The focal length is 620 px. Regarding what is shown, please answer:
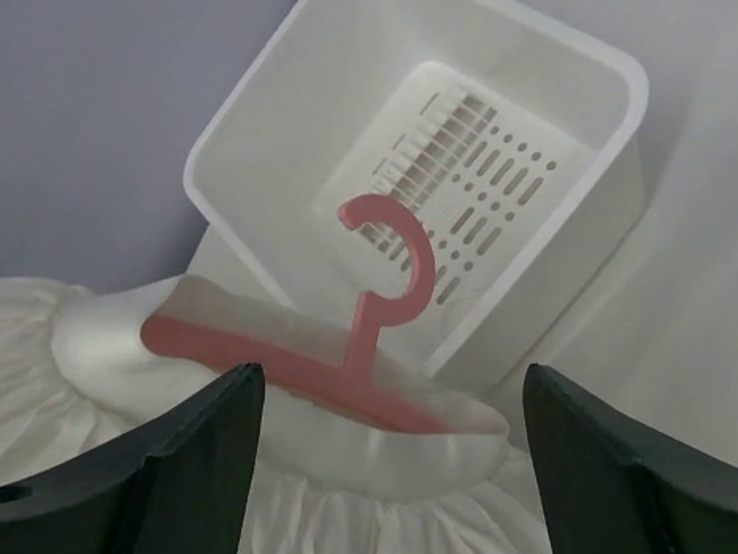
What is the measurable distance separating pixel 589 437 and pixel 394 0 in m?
0.56

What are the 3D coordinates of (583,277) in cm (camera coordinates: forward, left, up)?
(48.8, -17.1, 0.0)

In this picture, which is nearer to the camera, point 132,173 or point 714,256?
point 714,256

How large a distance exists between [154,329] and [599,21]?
21.73 inches

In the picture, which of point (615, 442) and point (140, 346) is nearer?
point (615, 442)

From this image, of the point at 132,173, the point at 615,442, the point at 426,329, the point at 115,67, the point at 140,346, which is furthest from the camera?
the point at 132,173

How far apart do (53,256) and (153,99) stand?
0.21m

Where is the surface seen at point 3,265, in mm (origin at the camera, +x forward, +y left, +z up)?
(678, 388, 11)

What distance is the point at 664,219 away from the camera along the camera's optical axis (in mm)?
503

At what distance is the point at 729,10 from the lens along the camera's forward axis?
1.722ft

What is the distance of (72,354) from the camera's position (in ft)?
0.67

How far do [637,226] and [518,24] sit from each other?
19.4cm

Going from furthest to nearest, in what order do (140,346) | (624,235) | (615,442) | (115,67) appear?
(115,67), (624,235), (140,346), (615,442)

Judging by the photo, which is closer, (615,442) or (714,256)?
(615,442)

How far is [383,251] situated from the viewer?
2.038 feet

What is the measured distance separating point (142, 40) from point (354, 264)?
13.74 inches

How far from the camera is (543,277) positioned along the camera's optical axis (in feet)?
1.38

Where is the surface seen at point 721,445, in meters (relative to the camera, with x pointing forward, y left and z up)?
(0.433, -0.257, -0.122)

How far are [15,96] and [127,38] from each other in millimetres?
133

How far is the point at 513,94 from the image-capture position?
57.8 cm

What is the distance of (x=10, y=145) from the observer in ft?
2.11

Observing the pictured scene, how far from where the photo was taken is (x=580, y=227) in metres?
0.41

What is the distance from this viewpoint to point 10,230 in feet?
2.20
